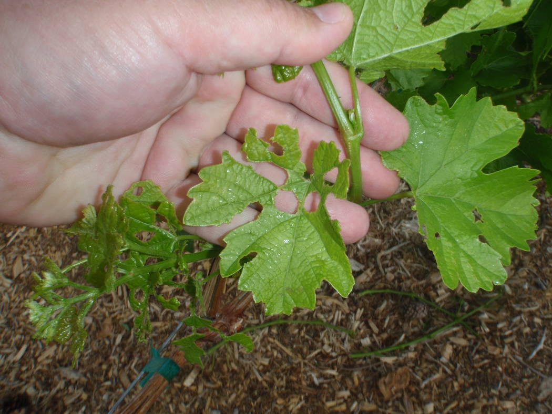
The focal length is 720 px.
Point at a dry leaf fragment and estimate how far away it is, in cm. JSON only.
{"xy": [395, 382], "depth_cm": 37.3}
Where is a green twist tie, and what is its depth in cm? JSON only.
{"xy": [160, 367], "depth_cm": 36.2}
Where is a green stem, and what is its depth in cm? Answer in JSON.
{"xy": [429, 334], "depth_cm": 37.6}
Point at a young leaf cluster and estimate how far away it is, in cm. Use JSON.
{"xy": [116, 262], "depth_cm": 26.0}
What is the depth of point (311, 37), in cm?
25.0
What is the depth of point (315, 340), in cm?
38.3
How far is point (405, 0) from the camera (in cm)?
26.0
